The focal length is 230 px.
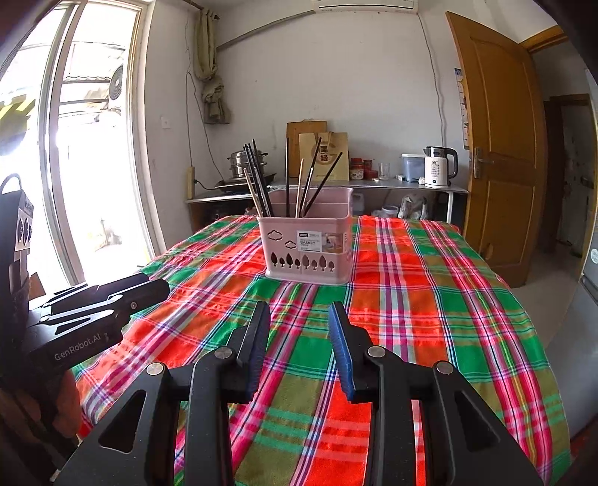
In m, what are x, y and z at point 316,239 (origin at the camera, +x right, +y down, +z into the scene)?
(0.029, -0.018, 0.345)

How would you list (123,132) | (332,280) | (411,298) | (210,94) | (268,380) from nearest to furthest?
(268,380)
(411,298)
(332,280)
(123,132)
(210,94)

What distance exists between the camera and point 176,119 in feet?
4.140

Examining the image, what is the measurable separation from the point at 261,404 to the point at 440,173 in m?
1.329

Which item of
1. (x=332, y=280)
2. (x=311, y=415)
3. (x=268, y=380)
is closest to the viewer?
(x=311, y=415)

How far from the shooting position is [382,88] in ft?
4.226

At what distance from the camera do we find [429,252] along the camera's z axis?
0.431 m

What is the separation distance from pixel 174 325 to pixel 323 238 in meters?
0.255

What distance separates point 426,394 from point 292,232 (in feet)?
1.013

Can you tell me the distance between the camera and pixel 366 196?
5.275ft

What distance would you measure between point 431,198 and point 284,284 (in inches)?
59.53

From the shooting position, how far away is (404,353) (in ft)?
0.713

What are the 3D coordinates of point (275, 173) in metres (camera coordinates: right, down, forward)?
(-0.166, -0.587, 1.666)

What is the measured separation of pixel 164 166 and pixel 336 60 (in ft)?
4.813

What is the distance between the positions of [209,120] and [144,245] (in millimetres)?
1116

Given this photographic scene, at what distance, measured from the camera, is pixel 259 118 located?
161.8 cm

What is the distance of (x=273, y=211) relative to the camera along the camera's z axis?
1.312ft

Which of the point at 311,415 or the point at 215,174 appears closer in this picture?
the point at 311,415

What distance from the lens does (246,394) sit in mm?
64

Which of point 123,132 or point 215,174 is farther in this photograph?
point 215,174

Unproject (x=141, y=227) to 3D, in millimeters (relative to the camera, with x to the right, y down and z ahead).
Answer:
(-1068, -159, 1309)

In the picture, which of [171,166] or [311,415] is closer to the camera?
[311,415]

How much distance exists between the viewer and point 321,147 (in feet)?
4.414
